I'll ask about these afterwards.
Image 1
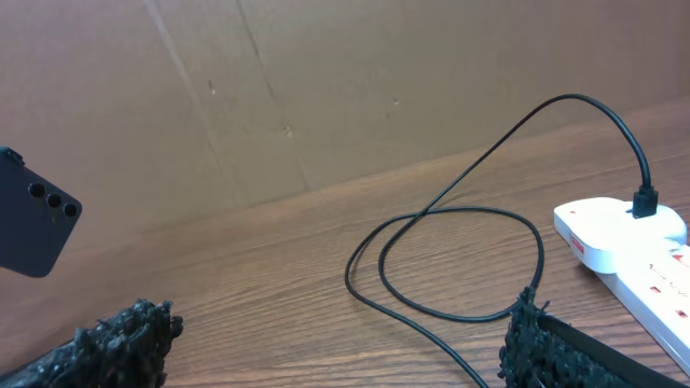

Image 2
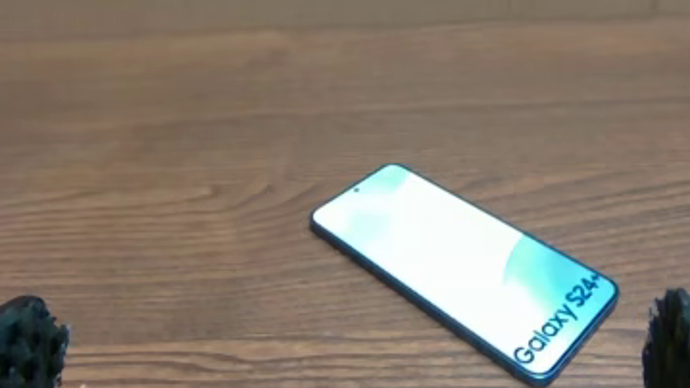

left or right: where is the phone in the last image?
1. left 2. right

2. right

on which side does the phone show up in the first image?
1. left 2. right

1. left

